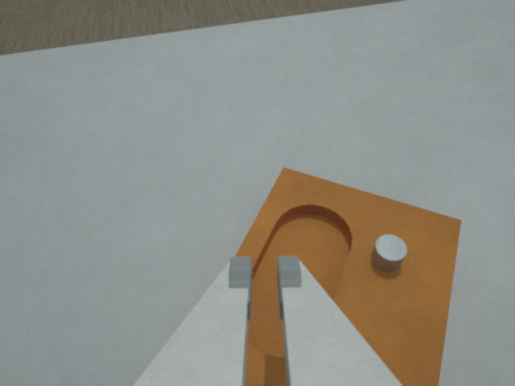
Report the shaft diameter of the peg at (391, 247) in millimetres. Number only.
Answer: 15
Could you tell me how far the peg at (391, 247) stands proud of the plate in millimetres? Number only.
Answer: 12
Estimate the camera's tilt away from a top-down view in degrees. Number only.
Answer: 40
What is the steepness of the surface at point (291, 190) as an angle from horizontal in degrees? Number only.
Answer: 0
